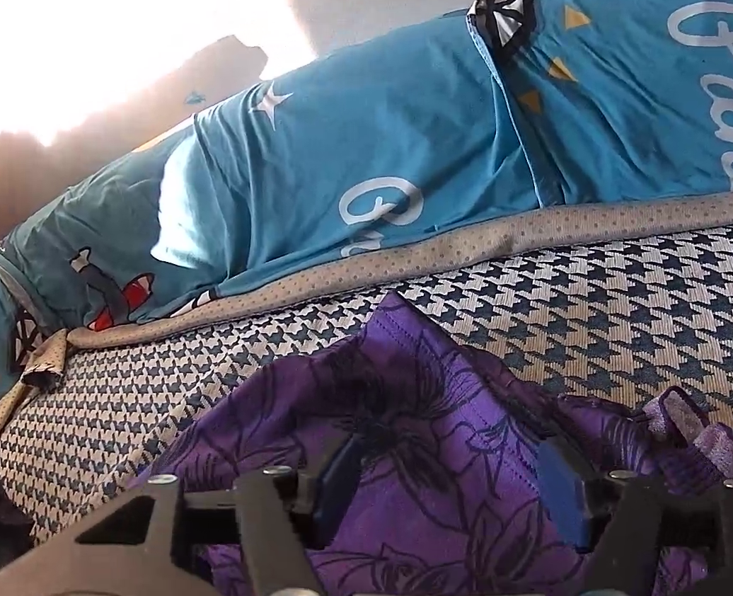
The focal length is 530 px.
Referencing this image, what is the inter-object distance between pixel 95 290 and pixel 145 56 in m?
0.287

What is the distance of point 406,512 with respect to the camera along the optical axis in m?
0.211

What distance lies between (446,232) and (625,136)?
15.4 cm

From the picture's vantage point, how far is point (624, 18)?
0.984ft

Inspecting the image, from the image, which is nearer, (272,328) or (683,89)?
(683,89)

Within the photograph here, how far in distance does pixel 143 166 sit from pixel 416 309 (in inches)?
15.04

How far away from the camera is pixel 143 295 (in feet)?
1.897

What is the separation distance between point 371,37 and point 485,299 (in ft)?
0.892

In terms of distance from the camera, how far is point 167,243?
0.535 metres

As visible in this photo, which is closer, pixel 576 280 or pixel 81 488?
pixel 576 280

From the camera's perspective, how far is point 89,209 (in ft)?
1.841

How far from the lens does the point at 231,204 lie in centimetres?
47.7

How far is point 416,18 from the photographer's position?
424 mm

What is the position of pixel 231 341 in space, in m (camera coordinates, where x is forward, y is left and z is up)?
(0.460, 0.121, -0.037)

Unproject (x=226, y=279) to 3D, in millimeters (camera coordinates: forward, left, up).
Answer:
(521, 142, 19)

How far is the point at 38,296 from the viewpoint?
2.142 feet

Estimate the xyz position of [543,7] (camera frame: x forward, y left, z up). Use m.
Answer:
(0.326, -0.119, 0.213)

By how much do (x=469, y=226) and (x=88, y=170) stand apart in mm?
542

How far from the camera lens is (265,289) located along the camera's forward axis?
1.532 ft

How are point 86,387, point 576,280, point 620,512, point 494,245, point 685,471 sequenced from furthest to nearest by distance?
point 86,387, point 494,245, point 576,280, point 685,471, point 620,512

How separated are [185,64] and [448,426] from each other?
1.586 feet

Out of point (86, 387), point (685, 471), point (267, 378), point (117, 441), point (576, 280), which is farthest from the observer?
point (86, 387)

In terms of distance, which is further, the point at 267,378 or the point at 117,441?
the point at 117,441
